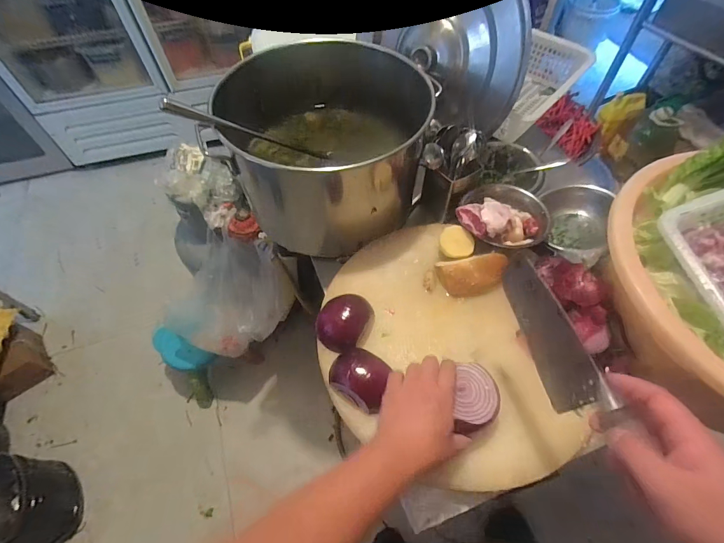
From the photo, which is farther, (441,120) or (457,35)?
(441,120)

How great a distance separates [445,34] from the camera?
0.606 metres

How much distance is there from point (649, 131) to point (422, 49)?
1.544 m

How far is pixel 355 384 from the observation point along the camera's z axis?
0.462 metres

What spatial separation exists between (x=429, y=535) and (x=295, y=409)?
0.557 meters

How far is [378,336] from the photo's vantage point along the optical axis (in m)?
0.547

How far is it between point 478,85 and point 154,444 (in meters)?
1.379

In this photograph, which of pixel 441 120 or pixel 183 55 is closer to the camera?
pixel 441 120

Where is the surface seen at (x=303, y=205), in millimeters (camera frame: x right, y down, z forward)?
(-97, -110, 609)

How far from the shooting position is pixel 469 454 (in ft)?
1.475

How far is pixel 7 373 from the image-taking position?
4.107 ft

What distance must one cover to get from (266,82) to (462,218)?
42.5 cm

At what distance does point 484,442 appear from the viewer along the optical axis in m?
0.455

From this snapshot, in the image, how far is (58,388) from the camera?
1.302 m

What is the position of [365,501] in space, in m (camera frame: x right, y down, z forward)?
(0.003, 0.198, 0.316)

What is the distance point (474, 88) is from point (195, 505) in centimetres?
138.8

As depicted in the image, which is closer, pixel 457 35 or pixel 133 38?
pixel 457 35

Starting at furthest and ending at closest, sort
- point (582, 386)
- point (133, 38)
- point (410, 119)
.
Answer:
point (133, 38), point (410, 119), point (582, 386)

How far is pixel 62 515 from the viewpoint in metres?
1.059

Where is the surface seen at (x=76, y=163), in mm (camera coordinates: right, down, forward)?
(-1538, -585, 1978)

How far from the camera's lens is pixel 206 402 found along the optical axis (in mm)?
1232

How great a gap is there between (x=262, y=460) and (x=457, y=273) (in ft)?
3.426

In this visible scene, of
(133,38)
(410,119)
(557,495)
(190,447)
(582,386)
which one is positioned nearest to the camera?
(582,386)
